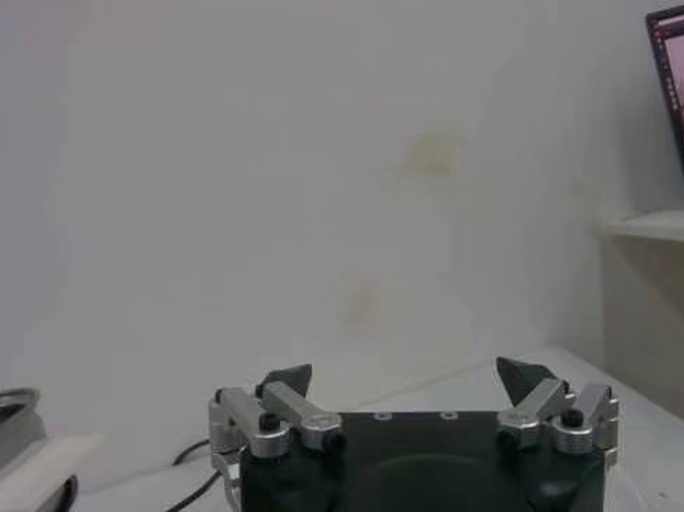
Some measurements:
- does the point at (148, 150) exceed 1m in distance from the camera
Yes or no?
- No.
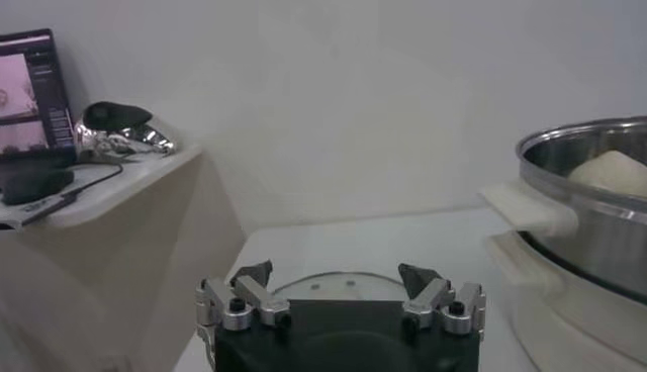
- does the point at (618, 304) exceed 0.14m in distance from the camera
Yes or no?
- Yes.
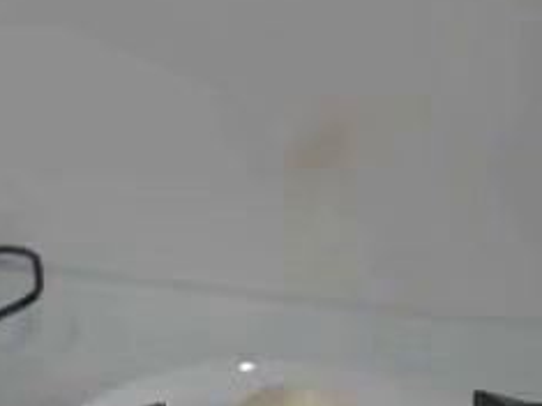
- does the point at (330, 296) exceed 0.9m in distance from the camera
Yes or no?
- No.
